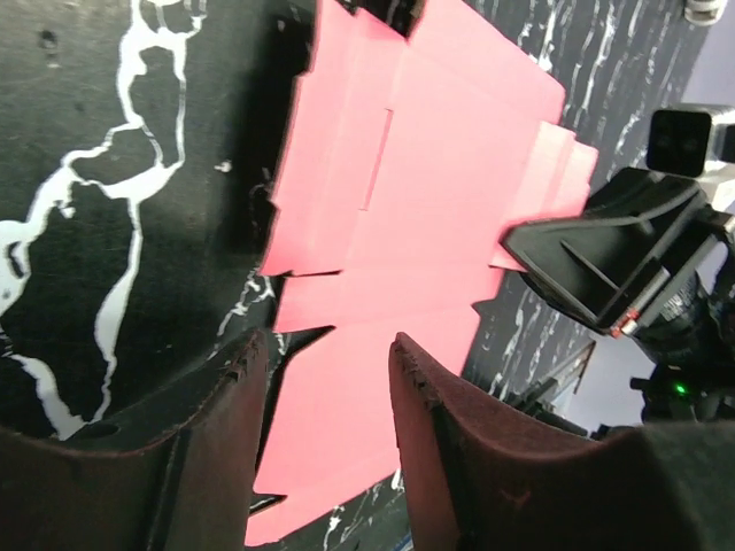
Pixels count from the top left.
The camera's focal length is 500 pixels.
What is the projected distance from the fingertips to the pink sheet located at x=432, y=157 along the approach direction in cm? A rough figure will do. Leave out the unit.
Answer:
8
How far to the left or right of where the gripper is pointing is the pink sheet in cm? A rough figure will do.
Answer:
right: 4
